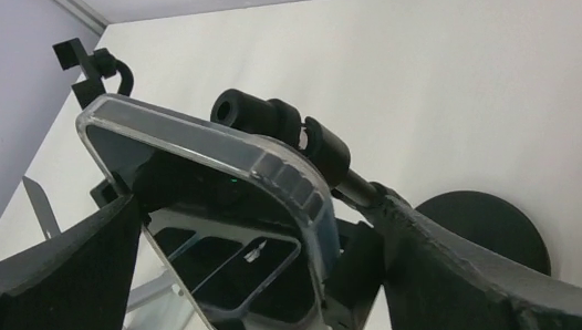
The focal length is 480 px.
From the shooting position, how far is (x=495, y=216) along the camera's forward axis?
35.3cm

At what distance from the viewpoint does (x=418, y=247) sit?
110 millimetres

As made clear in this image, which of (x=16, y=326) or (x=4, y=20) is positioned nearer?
(x=16, y=326)

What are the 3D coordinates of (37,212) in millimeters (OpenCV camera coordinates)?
(-279, 52, 509)

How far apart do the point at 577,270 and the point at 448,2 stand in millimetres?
278

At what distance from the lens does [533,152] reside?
37.3 cm

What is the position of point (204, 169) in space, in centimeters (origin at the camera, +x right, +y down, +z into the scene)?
(-2.2, 0.1, 12.0)

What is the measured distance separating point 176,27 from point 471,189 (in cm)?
54.9

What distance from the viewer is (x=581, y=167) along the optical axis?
351mm

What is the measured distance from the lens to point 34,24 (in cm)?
85.2

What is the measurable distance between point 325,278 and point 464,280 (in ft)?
0.154

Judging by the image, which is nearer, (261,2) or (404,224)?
(404,224)

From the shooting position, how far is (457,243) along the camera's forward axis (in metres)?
0.106

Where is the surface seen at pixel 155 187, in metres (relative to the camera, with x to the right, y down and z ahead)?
(-0.040, 0.007, 0.138)

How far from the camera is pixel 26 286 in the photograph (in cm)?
7.7

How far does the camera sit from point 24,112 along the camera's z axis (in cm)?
86.4

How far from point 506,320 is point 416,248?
0.039 metres

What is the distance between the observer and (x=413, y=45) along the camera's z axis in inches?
18.89

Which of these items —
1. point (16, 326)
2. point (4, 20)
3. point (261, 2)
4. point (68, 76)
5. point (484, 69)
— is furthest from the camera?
point (68, 76)

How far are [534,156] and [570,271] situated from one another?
0.290 feet

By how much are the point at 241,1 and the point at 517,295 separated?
66.0 centimetres

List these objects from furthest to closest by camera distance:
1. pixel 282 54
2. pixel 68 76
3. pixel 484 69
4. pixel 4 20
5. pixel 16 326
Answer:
pixel 68 76 → pixel 4 20 → pixel 282 54 → pixel 484 69 → pixel 16 326

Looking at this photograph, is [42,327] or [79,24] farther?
[79,24]
